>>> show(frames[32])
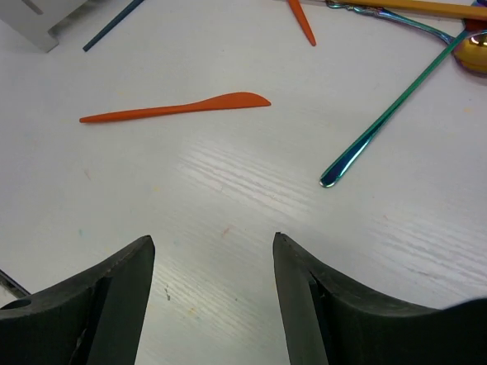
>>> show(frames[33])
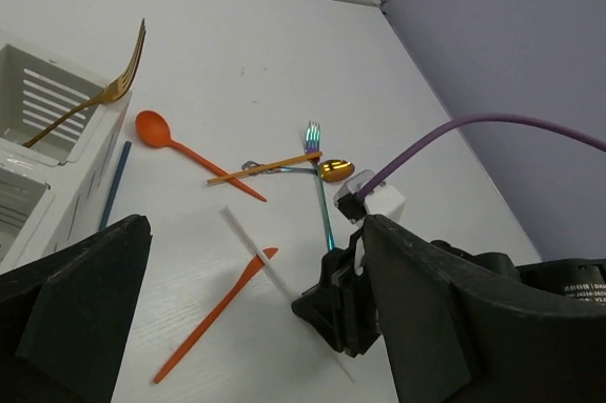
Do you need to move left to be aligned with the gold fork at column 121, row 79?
Yes
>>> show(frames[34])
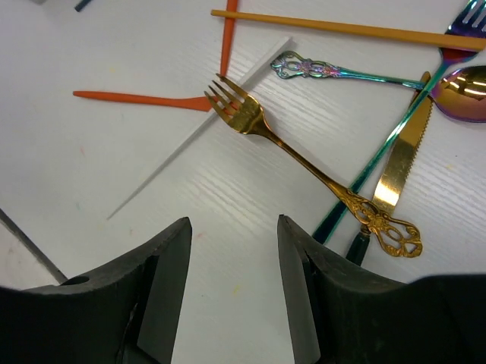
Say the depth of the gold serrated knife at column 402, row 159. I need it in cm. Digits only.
19.8
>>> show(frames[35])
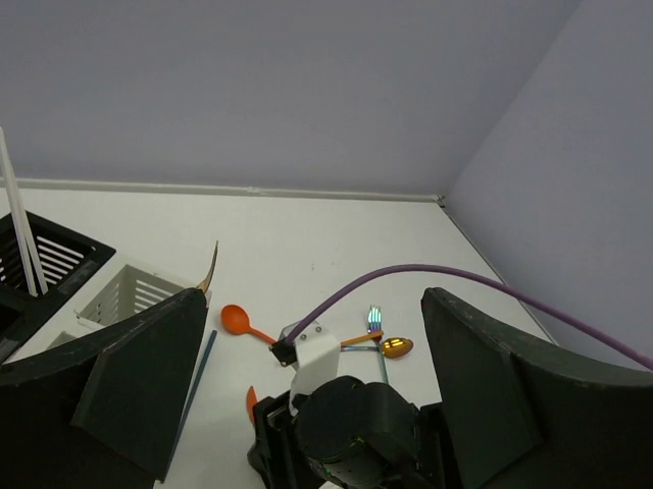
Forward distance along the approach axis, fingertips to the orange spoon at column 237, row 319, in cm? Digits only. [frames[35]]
19.0
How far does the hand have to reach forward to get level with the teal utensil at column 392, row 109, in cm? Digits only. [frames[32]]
12.1
